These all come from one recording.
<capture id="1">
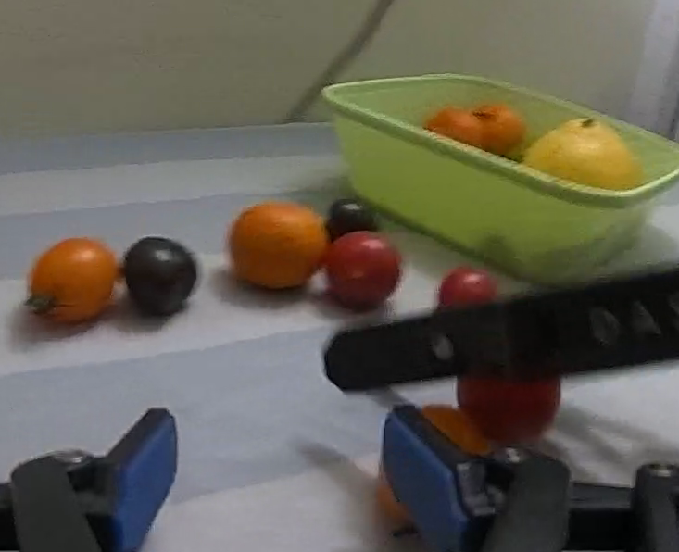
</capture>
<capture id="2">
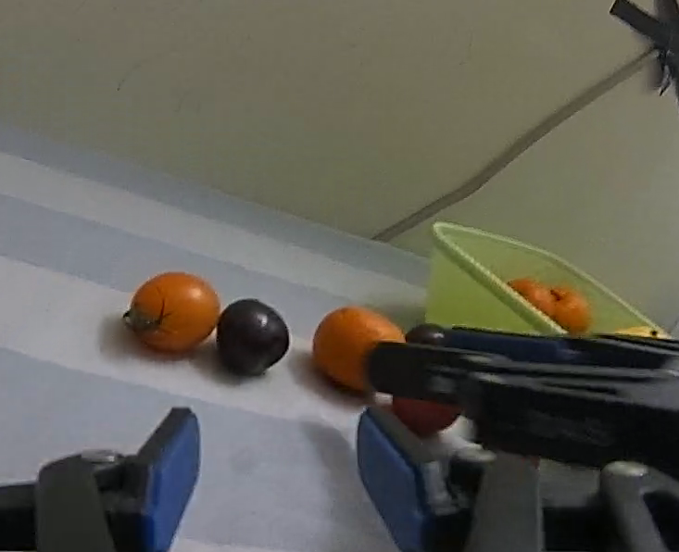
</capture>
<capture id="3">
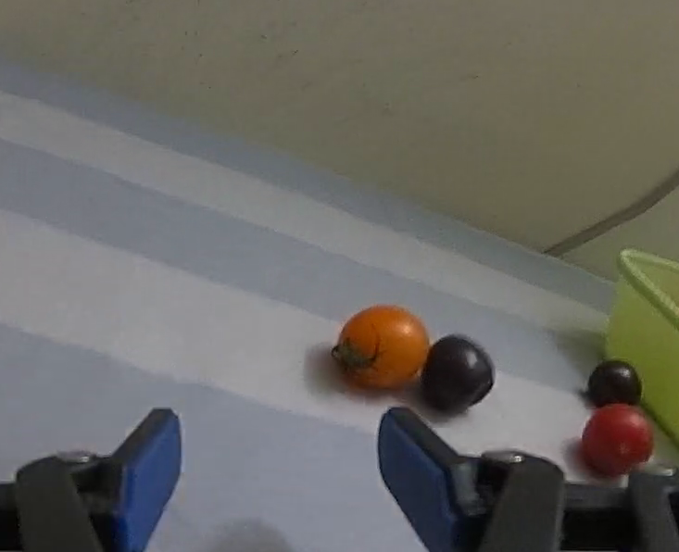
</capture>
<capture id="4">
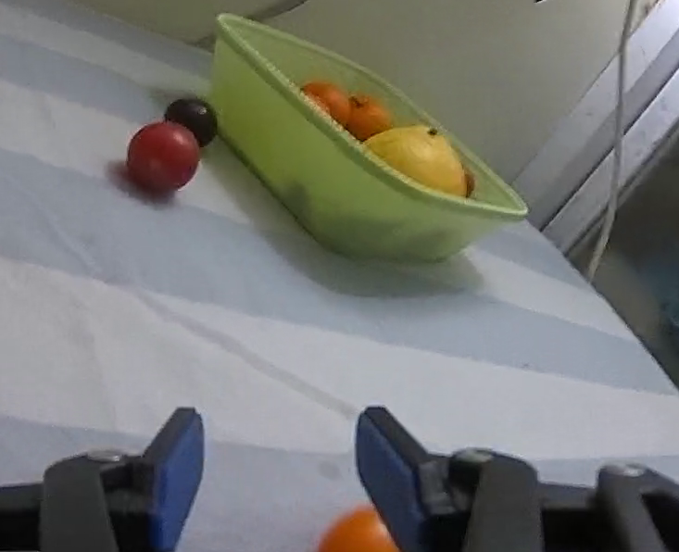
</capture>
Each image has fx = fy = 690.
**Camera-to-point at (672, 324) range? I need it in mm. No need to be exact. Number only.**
691

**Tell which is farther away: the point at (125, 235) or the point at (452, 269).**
point at (452, 269)

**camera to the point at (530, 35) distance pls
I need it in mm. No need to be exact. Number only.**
642

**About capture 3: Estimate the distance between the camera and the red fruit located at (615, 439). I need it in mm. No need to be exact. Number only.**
245

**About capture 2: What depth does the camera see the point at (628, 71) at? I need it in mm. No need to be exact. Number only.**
528

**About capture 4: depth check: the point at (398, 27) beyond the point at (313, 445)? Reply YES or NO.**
YES.

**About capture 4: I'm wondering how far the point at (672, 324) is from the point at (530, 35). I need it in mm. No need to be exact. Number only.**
342

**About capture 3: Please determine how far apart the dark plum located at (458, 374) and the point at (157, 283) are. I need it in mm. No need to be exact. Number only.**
109

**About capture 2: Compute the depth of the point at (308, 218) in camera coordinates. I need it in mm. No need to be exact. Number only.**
494

